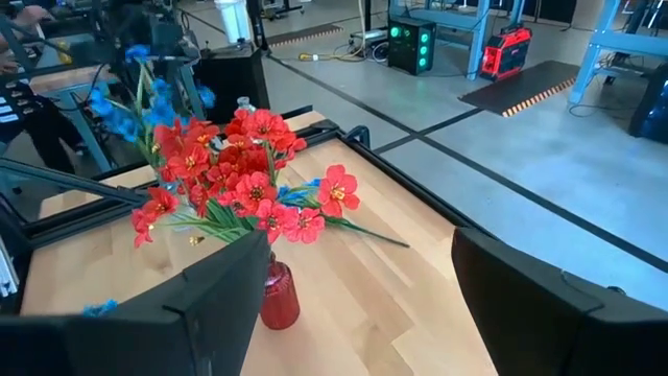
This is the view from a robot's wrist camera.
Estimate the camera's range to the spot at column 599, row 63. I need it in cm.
Roughly 265.3 cm.
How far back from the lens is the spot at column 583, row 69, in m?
About 2.552 m from the camera.
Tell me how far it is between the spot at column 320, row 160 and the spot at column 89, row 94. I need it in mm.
Close to 1500 mm.
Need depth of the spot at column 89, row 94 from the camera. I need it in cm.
Approximately 167.5 cm.
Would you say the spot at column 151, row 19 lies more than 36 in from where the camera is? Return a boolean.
false
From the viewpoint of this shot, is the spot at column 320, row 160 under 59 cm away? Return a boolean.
false
